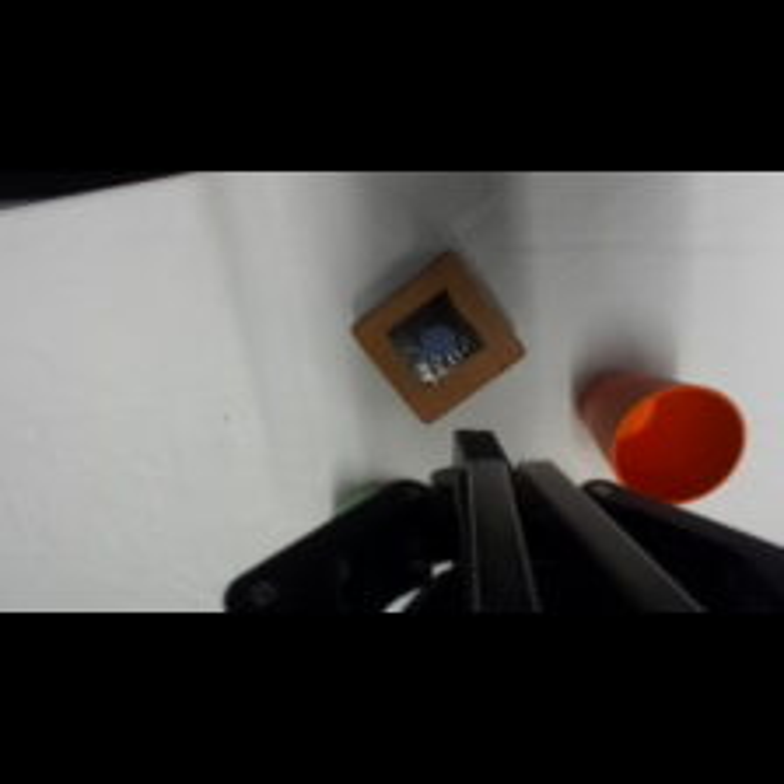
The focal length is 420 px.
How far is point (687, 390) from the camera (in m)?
0.26
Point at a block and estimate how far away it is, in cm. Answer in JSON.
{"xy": [439, 337], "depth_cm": 29.3}
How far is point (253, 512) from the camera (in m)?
0.38
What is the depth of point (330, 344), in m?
0.33
